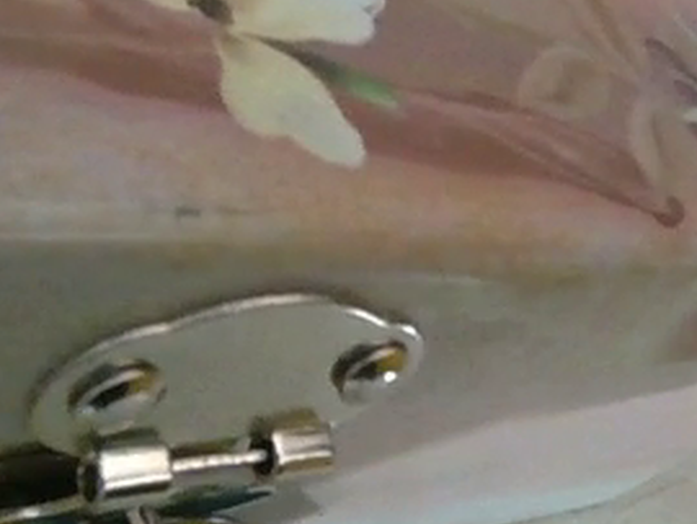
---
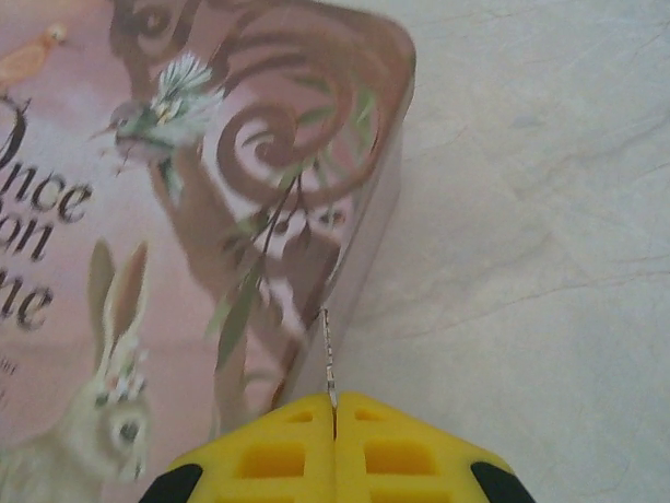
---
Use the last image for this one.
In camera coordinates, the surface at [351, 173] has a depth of 4.1 inches.
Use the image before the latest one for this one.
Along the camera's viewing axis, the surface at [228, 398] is 2.6 inches out.
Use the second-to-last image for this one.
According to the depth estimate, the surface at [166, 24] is 2.3 inches from the camera.
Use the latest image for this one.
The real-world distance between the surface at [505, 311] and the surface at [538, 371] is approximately 1.0 inches.
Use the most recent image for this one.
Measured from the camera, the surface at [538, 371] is 6.5 inches away.
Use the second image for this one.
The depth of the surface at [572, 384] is 6.4 inches.
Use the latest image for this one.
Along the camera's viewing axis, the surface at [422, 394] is 6.6 inches out.
